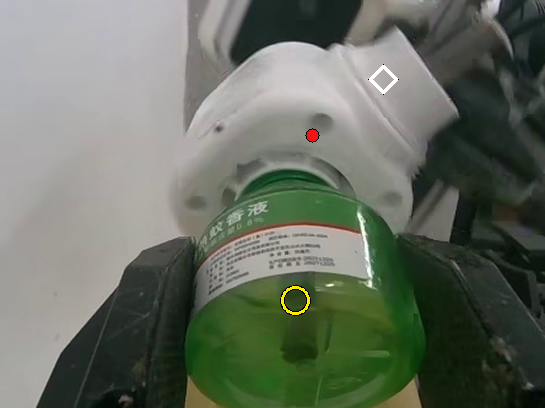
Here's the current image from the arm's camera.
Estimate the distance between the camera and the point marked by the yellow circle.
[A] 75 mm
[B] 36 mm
[A] 75 mm

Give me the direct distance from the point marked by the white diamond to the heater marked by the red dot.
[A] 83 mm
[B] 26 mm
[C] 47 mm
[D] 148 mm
[B] 26 mm

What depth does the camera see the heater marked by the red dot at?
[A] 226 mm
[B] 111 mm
[B] 111 mm

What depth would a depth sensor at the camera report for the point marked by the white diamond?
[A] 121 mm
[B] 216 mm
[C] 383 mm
[A] 121 mm

